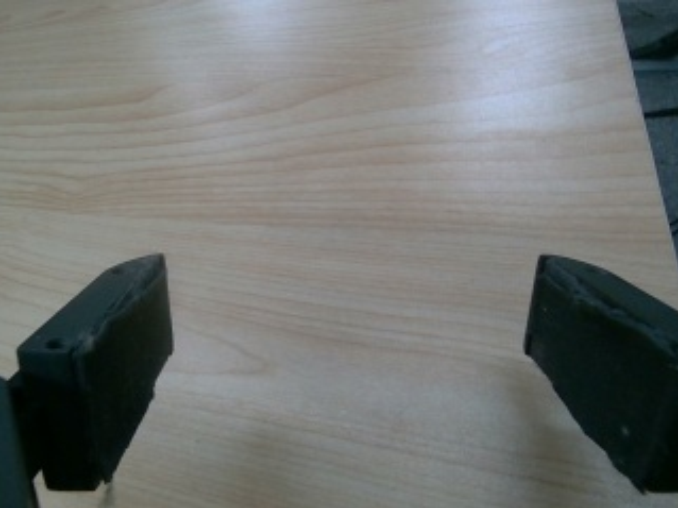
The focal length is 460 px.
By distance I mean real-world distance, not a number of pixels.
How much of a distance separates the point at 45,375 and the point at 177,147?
14.8 centimetres

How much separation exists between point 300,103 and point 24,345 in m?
0.158

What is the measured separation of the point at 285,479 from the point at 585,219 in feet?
0.359

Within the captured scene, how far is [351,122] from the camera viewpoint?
18.3 centimetres

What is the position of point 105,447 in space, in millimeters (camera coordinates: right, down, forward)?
(-35, 29, 67)

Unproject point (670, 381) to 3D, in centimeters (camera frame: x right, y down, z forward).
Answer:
(4.4, 1.7, 6.4)

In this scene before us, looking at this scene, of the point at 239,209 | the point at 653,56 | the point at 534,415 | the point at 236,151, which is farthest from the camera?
the point at 653,56

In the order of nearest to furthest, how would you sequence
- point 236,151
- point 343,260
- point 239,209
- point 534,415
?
point 534,415 → point 343,260 → point 239,209 → point 236,151

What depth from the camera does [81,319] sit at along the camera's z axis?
68 millimetres

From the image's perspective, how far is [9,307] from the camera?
0.152 m

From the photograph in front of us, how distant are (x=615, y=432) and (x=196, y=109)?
196mm

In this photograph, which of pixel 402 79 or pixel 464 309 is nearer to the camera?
pixel 464 309

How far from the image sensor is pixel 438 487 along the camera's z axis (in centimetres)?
10.2

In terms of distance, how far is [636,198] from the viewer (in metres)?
0.140

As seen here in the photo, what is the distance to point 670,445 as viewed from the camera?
66 millimetres

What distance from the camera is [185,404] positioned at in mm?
121

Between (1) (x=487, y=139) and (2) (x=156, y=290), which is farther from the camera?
(1) (x=487, y=139)

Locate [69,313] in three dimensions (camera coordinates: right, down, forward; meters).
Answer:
(-0.043, 0.009, 0.070)

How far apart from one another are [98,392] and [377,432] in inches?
2.64

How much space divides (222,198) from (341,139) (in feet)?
0.167

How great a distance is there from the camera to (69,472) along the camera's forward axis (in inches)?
2.57

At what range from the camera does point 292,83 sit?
207mm

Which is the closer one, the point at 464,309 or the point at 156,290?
the point at 156,290
